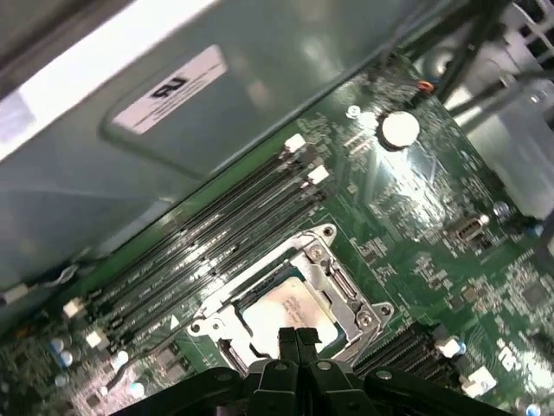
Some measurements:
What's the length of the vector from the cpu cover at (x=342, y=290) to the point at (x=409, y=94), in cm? Roughly 11.8 centimetres
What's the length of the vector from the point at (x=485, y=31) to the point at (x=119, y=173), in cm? Roughly 21.6 centimetres
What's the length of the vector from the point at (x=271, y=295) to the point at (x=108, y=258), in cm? Roughly 9.6 centimetres
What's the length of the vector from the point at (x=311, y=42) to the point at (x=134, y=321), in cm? Roughly 17.2 centimetres
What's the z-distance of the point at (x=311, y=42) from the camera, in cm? Roughly 11.8 centimetres
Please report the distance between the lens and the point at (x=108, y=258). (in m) Roughly 0.197 metres
